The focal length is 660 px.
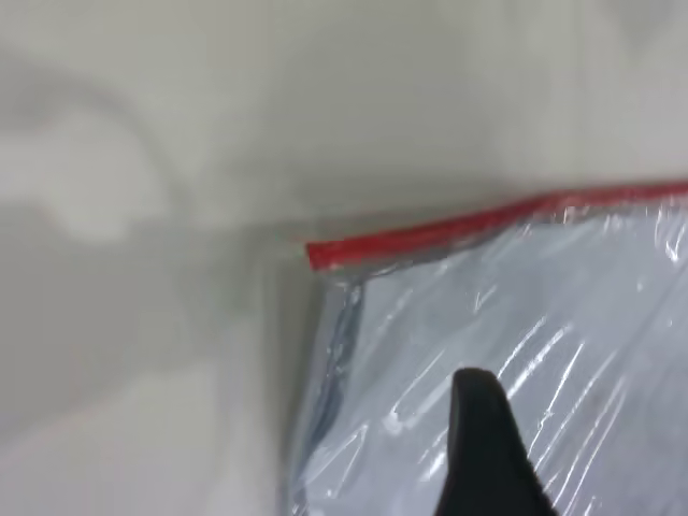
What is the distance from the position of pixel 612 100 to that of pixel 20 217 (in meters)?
0.322

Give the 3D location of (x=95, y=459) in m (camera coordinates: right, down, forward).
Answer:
(-0.101, 0.077, 0.263)

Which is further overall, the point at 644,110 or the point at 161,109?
the point at 644,110

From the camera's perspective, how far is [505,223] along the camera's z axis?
35.5 centimetres

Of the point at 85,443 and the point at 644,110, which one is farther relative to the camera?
the point at 644,110

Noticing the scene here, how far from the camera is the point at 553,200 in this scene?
371mm

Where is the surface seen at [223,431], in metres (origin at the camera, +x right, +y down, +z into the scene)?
(-0.056, 0.073, 0.290)

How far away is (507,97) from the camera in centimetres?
34.7

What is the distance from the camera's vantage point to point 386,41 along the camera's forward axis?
0.306 meters

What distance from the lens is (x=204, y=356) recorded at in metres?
0.281

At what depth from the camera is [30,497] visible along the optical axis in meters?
0.253

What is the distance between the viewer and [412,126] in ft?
1.046

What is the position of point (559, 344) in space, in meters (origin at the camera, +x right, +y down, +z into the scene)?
(0.121, 0.046, 0.385)

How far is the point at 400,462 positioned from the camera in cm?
33.4

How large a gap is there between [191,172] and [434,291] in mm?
135

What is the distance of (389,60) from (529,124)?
0.310 ft

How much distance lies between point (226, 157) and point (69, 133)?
0.060 m

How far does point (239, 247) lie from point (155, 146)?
0.054 m

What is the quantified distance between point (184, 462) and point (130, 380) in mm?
45

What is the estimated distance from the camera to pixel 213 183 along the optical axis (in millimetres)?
273
